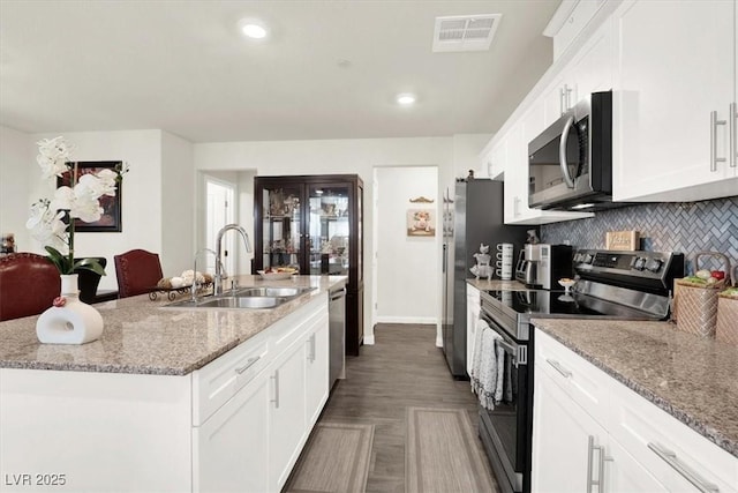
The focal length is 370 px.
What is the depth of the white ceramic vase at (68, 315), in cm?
110.2
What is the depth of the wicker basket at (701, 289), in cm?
124.6
